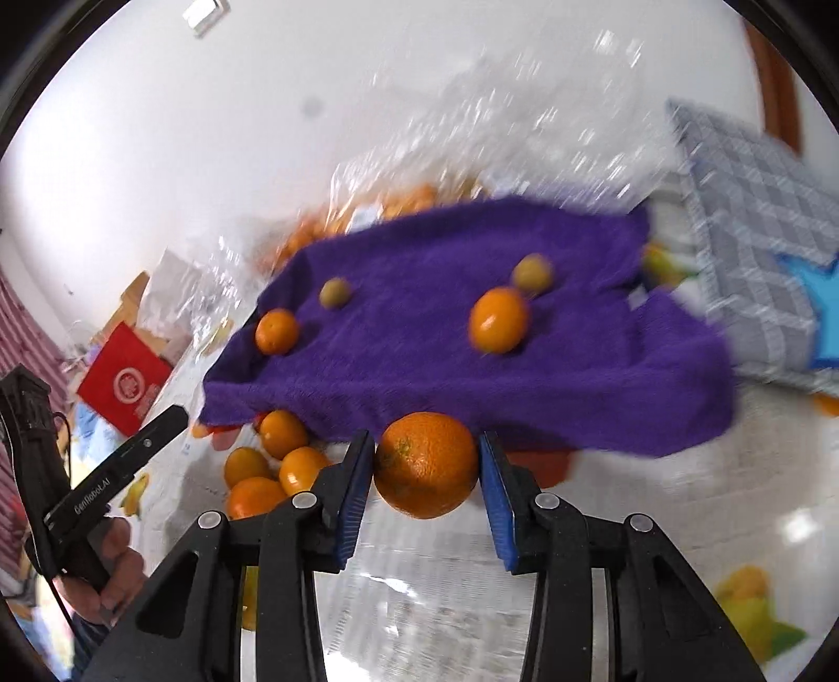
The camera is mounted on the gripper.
Operator: The smaller orange citrus fruit located at column 499, row 318: how wide?
Options: 5 cm | 3 cm
Robot: 3 cm
Operator: What's the camera depth reading for the smaller orange citrus fruit located at column 499, row 318?
Options: 2 cm | 4 cm | 17 cm | 8 cm
Robot: 17 cm
